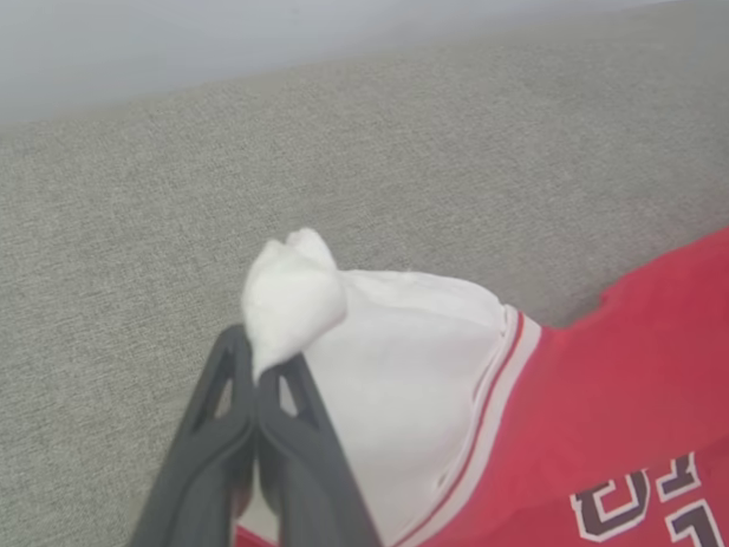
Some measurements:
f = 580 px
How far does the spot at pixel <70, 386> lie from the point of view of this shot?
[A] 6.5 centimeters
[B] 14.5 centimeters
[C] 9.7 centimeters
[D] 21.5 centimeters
D
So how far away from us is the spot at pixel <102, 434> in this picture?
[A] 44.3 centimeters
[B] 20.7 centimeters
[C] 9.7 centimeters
B
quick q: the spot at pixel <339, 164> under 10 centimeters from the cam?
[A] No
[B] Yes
A
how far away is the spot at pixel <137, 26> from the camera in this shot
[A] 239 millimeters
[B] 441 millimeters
B
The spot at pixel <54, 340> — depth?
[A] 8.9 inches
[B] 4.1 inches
A
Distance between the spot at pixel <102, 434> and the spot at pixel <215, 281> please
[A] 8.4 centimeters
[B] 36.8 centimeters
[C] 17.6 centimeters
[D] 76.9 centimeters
A
